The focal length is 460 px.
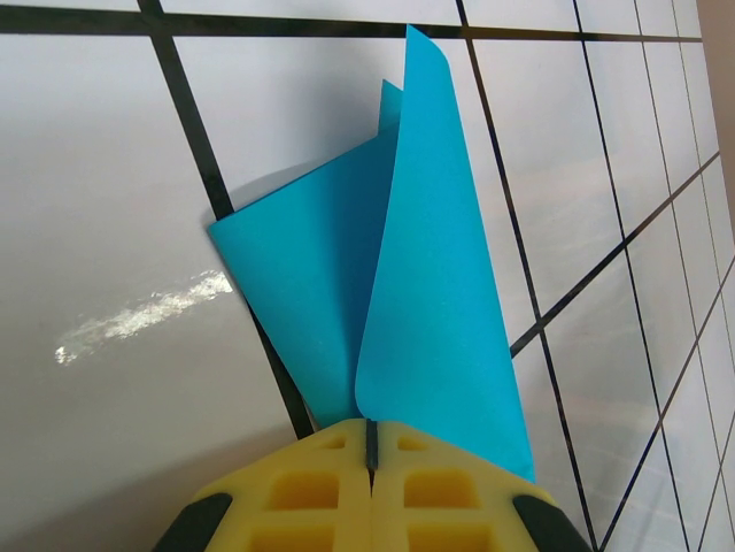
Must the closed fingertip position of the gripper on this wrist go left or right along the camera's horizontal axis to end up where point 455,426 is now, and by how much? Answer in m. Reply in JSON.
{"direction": "right", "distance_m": 0.019}

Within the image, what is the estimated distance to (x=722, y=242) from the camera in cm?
39.5

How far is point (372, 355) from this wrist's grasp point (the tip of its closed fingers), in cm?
1.8

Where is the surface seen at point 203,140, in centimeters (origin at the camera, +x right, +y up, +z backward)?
(-2.9, 2.5, -8.1)

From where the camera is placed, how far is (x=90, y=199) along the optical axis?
68 mm

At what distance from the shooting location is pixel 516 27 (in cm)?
16.5

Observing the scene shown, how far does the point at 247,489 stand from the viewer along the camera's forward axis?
0.211 ft

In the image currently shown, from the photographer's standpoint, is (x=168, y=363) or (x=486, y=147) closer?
(x=168, y=363)

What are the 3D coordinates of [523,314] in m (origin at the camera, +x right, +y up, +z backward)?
(0.053, -0.012, -0.152)

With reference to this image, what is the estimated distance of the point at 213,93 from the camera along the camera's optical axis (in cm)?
8.3

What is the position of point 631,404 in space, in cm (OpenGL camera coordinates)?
(12.7, -6.0, -21.5)

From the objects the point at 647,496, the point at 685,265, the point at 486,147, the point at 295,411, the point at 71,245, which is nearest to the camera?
the point at 71,245

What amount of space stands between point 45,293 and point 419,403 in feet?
0.232

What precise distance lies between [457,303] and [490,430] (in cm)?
3.2

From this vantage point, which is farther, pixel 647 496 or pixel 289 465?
pixel 647 496

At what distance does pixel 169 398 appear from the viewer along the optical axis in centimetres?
7.4

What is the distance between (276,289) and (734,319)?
1.540ft

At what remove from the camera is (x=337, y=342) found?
0.300ft

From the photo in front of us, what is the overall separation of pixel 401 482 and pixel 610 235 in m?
0.190

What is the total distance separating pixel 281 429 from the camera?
88 mm

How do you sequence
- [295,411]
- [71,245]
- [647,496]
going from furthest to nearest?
1. [647,496]
2. [295,411]
3. [71,245]

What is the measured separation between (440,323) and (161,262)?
0.056 m

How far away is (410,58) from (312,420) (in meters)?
0.075

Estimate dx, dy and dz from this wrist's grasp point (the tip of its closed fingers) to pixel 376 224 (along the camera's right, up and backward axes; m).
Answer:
(0.001, 0.046, -0.005)

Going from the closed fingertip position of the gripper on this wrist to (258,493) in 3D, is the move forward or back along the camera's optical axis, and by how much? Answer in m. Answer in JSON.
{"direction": "back", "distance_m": 0.030}

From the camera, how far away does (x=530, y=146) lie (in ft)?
0.541

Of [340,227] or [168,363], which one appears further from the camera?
[340,227]
